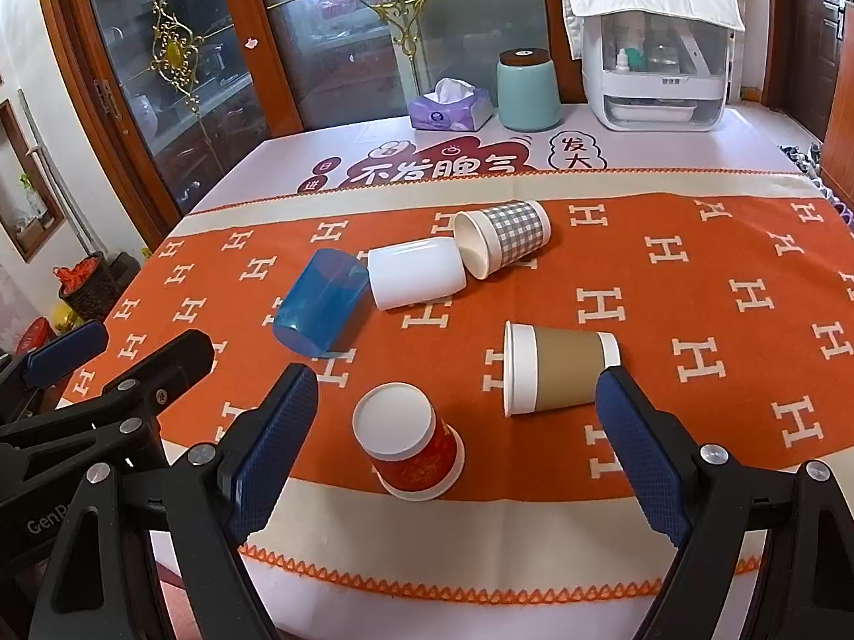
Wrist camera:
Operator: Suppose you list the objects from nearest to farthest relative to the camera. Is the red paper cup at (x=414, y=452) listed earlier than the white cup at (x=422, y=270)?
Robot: yes
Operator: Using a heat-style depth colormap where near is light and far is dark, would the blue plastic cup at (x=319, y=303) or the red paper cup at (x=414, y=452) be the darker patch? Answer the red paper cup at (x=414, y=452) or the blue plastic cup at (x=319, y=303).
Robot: the blue plastic cup
